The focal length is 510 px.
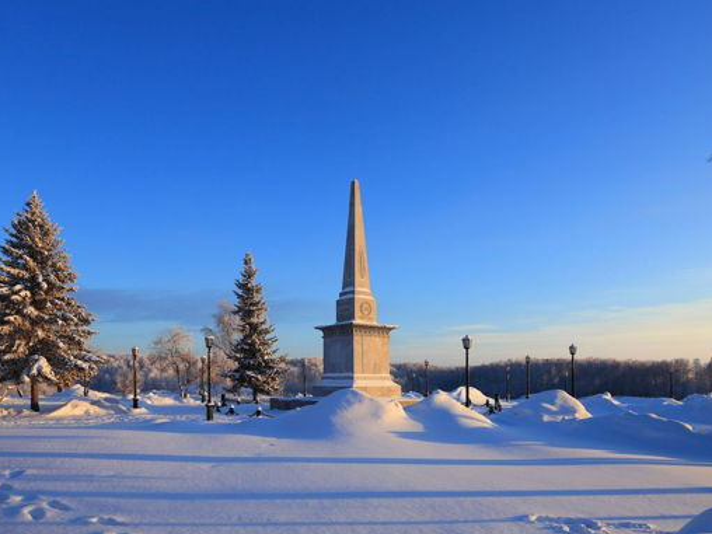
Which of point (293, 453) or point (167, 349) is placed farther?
point (167, 349)

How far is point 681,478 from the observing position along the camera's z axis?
940 centimetres

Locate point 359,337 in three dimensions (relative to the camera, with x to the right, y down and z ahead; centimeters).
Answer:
(18, 363, 2611)

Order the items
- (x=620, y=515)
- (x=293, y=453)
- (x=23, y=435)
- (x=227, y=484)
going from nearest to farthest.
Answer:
(x=620, y=515), (x=227, y=484), (x=293, y=453), (x=23, y=435)

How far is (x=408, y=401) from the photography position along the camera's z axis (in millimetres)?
26886

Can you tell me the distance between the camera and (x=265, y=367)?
37.6 meters

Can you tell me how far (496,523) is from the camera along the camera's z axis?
6.23 m

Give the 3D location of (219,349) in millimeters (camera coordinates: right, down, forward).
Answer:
(-14216, 8637, 52819)

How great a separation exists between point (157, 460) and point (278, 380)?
28574 mm

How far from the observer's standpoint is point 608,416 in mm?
15380

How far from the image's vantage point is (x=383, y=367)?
26743mm

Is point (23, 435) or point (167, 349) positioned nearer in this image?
point (23, 435)

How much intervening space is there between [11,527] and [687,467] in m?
12.1

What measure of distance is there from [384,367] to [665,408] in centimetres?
1562

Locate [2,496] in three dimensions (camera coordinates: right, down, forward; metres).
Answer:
(-5.00, 3.25, 7.18)

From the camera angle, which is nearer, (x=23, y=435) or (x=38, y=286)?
(x=23, y=435)

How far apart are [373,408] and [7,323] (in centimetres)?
1946

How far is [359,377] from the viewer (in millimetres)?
25693

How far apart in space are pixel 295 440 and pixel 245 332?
26.0 metres

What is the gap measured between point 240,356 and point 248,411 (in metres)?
9.72

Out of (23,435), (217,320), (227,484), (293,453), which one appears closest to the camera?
(227,484)

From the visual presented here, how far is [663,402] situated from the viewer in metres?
32.4

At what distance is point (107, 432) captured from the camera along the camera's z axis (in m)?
13.7
